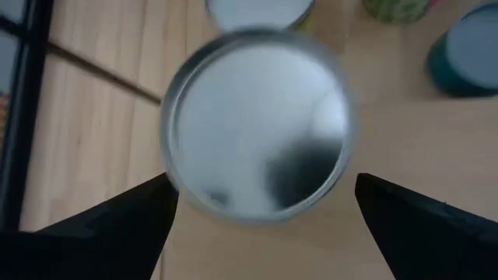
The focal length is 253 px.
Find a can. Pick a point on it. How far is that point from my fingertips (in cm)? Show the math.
Where the fingertips would meet: pixel (274, 186), depth ~ 11.0 cm
Can: pixel (257, 124), depth ~ 7.8 cm
Forward = object depth - fingertip depth = 7.8 - 11.0 = -3.2 cm
Right of the fingertips ~ -0.8 cm
Down from the fingertips ~ -2.4 cm
Total distance = sqrt(forward**2 + right**2 + down**2) = sqrt((-3.2)**2 + (-0.8)**2 + (-2.4)**2) = 4.1 cm
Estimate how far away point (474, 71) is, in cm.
16.7
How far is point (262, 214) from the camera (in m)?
0.075
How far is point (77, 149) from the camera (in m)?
0.261
